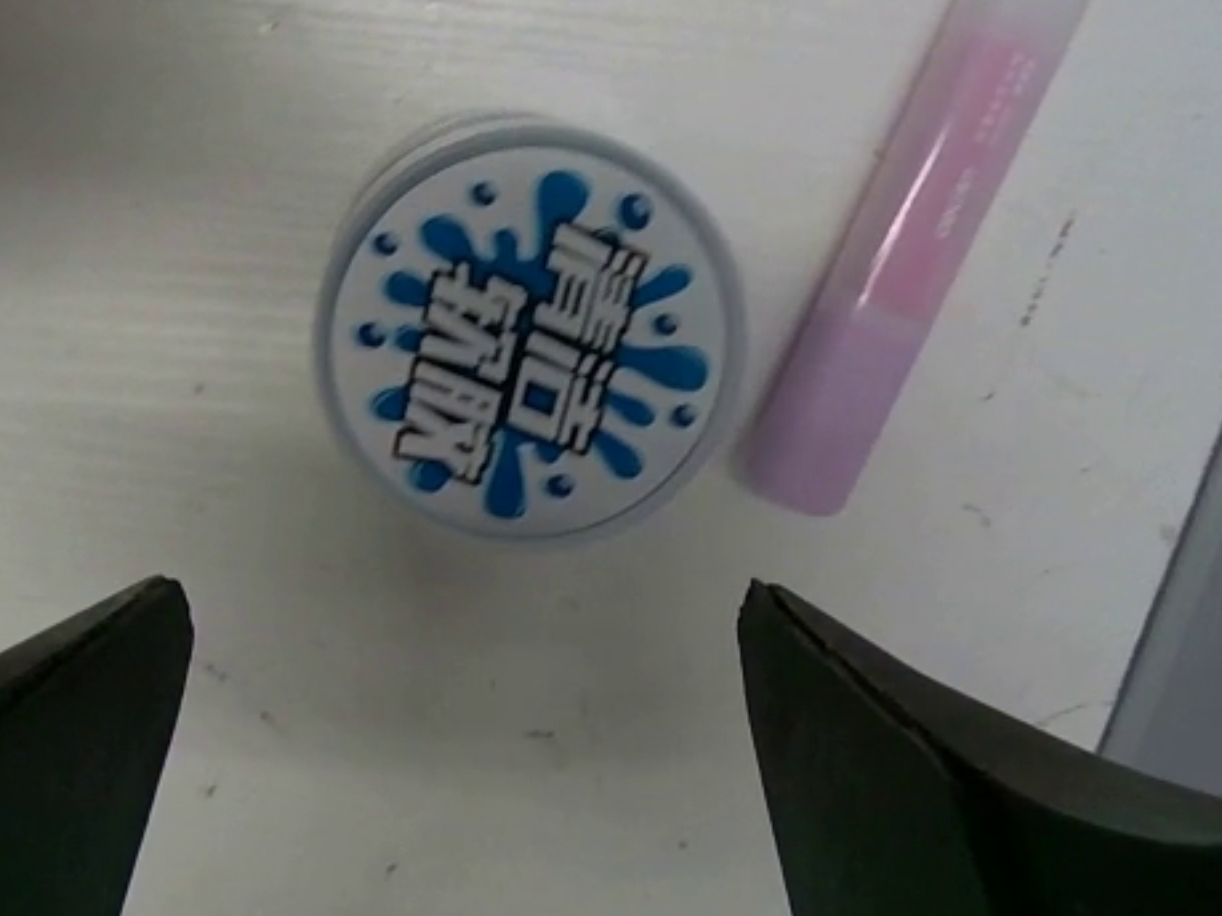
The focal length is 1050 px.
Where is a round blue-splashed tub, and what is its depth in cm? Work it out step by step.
Position in the image: (533, 307)
Endpoints: (329, 277), (737, 390)
Span in pixels = sqrt((737 - 329)**2 + (390 - 277)**2) = 423 px
Real span ~ 6.2 cm
Depth = focal length * real span / span in pixels = 1050 * 6.2 / 423 = 15.4 cm
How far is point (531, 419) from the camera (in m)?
0.16
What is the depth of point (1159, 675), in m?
0.27
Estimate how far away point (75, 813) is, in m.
0.11
